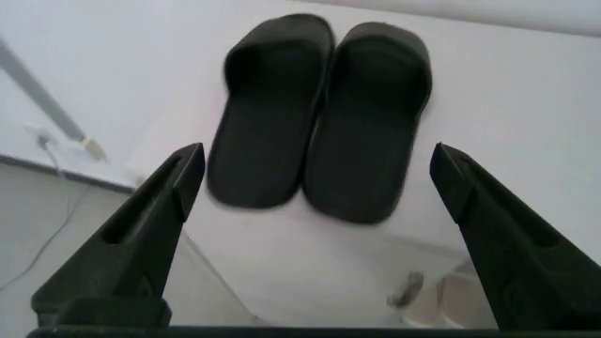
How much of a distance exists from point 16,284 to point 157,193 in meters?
1.283

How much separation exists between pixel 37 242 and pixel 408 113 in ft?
4.290

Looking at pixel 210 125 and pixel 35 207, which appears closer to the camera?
pixel 210 125

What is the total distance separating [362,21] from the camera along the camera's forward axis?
1.180ft

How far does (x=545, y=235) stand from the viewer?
0.078 metres

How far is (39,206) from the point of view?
3.656ft

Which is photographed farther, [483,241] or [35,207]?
[35,207]

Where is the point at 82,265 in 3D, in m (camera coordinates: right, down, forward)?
(-0.048, 0.022, 0.068)

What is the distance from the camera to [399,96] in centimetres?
26.1

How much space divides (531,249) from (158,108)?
1.867 ft

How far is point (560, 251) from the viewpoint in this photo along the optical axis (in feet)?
0.241

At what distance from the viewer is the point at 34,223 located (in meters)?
1.091

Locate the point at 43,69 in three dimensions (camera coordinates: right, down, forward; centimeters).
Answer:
(-44.5, -17.3, 53.1)

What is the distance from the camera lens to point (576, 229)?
252 mm

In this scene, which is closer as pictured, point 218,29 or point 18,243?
point 218,29

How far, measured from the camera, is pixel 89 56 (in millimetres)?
489
